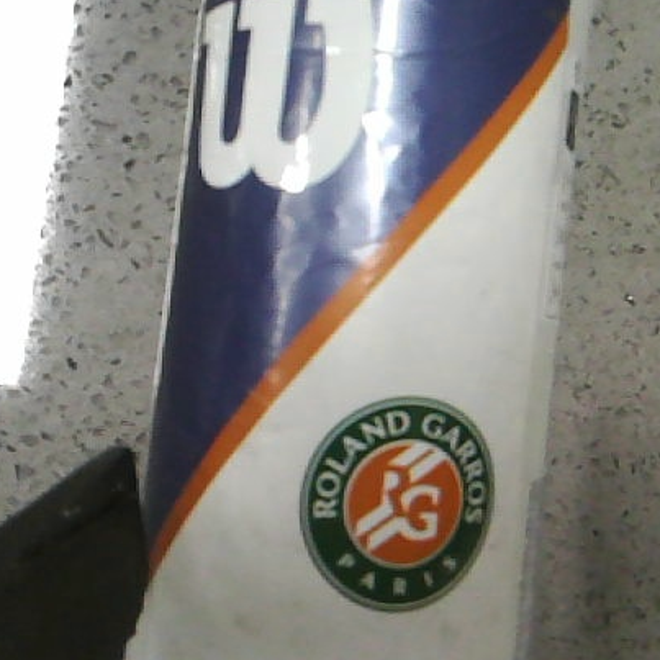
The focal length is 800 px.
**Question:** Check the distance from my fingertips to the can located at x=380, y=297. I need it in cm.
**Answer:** 3.0 centimetres.

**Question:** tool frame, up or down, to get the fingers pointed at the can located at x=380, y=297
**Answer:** Up.

